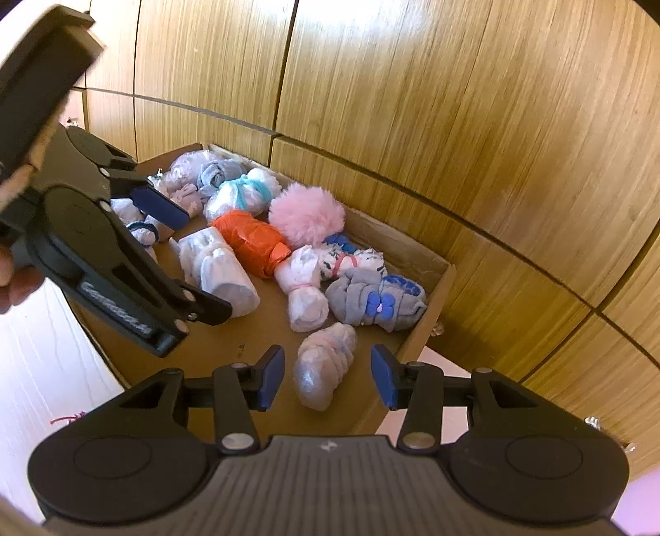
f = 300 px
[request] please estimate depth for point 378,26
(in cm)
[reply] 15.8 cm
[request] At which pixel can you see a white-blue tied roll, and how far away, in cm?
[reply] 223,272, 17.4 cm
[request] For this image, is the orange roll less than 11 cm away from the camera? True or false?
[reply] False
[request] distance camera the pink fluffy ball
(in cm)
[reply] 22.2 cm
